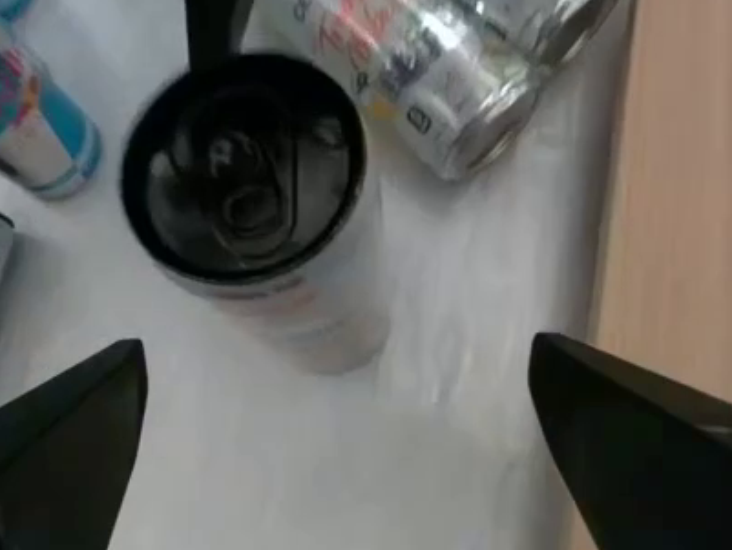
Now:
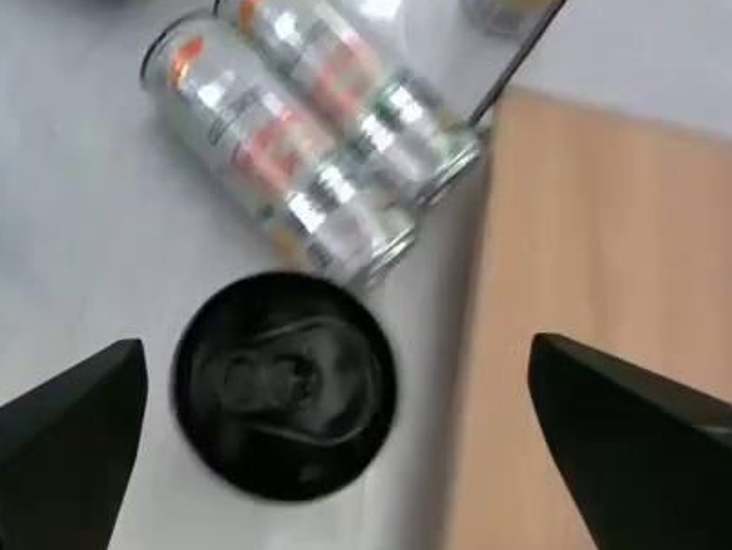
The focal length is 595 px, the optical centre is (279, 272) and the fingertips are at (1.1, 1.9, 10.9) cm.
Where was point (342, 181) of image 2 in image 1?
[443, 27]
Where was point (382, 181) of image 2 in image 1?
[495, 30]
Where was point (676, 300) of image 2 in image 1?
out of view
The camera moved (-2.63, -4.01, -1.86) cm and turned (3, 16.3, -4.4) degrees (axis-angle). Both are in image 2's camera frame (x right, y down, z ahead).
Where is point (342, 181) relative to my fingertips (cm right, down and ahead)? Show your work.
In image 1: (443, 27)
Lens distortion: small
With the camera's turn undone = (443, 27) rotated by (-3, -16.3, 4.4) degrees = (284, 78)
Disparity in y = 78 − 181 = -103 px
Pixels from centre = 78 − 272 = -194 px
Depth = (focal length × move down − pixels from centre × move ahead) ÷ disparity = (595 × (-4.01) − (-194) × (-1.86)) ÷ (-103) = (-2385.95 − 360.84) ÷ (-103) = -2746.79 ÷ (-103) = 26.7 cm
Right of the camera = (x − centre x) × depth ÷ focal length = (342 − 279) × 26.7 ÷ 595 = 2.8 cm
Down from the camera = (y − centre y) × depth ÷ focal length = (181 − 272) × 26.7 ÷ 595 = -4.1 cm
From the fingertips = (right, down, depth) − fingertips = (2.8, -4.1, 26.7) − (1.1, 1.9, 10.9) = (1.7, -6.0, 15.8) cm
Between the fingers? no
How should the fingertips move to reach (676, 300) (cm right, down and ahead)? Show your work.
In image 1: out of view, so can't triangulate
Estimated depth ≈ 27.7 cm
Right of the camera ≈ 18.7 cm
Down from the camera ≈ 1.3 cm
From the fingertips = (right, down, depth) − fingertips = (18.7, 1.3, 27.7) − (1.1, 1.9, 10.9) = (17.6, -0.6, 16.8) cm
Between the fingers? no
